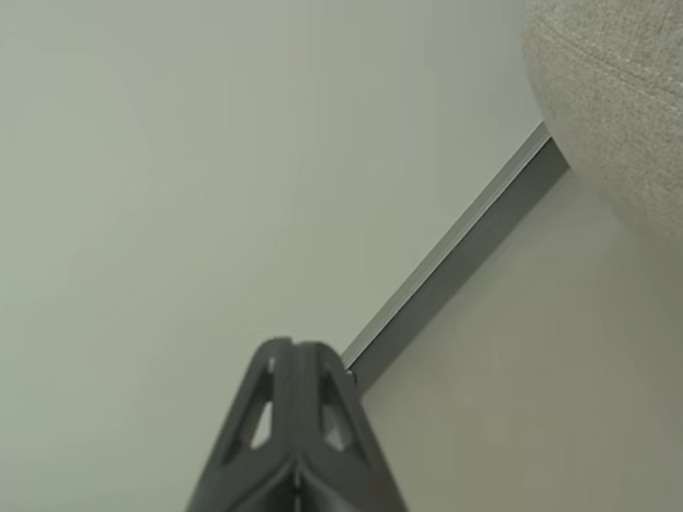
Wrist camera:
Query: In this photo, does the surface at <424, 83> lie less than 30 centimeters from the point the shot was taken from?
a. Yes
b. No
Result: b.
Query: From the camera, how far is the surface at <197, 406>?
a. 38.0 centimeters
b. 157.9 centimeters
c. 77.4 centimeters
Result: c.
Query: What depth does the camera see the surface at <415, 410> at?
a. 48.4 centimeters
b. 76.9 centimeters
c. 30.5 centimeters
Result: b.
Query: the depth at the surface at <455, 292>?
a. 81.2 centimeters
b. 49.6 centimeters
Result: a.
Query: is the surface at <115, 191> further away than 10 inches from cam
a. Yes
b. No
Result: a.
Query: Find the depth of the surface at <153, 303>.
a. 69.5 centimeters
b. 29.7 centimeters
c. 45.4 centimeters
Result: a.
